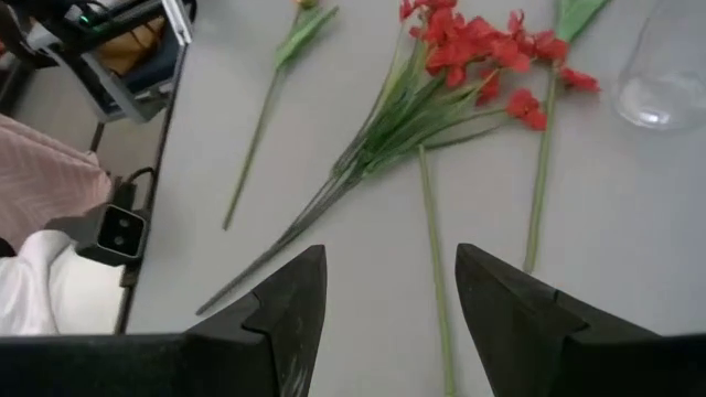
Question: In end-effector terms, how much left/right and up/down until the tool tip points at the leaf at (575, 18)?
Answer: right 16.6 cm and up 9.4 cm

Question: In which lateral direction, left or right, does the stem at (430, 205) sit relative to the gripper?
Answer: right

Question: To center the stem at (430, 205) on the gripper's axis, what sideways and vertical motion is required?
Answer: right 4.3 cm and down 4.2 cm

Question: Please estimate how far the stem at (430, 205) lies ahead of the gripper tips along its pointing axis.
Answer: 15.3 cm

